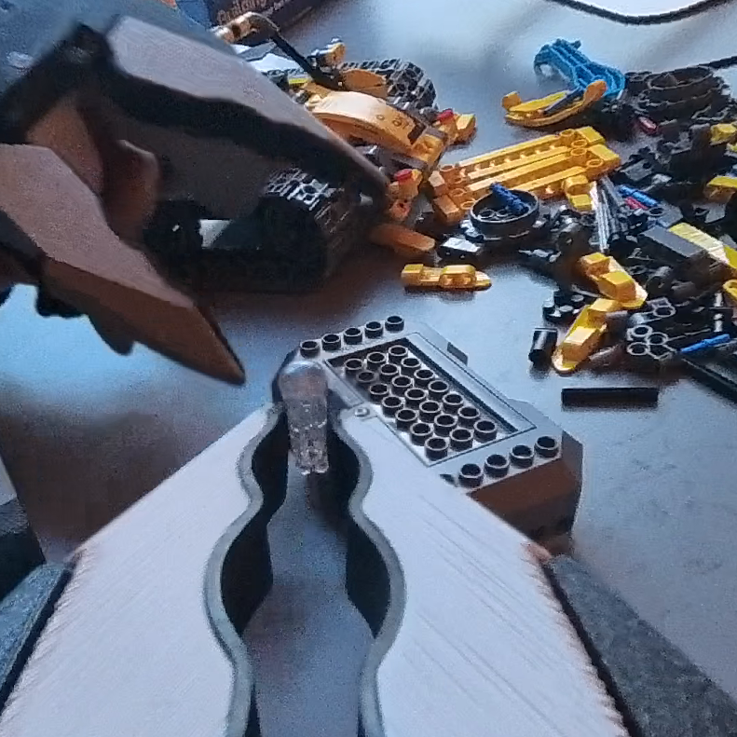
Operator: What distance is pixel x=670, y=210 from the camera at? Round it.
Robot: 0.36m
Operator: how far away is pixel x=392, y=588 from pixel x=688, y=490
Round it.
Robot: 0.17m
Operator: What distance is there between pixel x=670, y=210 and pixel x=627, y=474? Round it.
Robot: 0.17m
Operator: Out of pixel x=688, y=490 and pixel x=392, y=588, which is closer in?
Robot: pixel x=392, y=588
